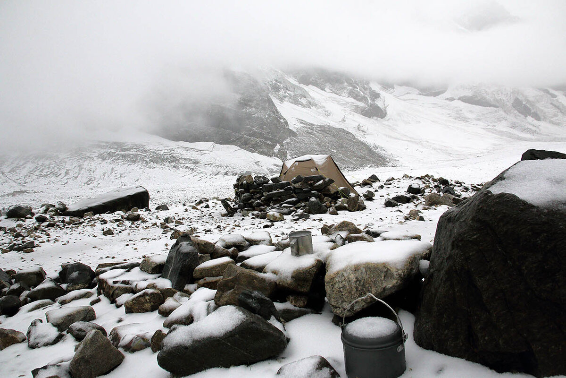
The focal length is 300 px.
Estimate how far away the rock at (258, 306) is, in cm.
269.3
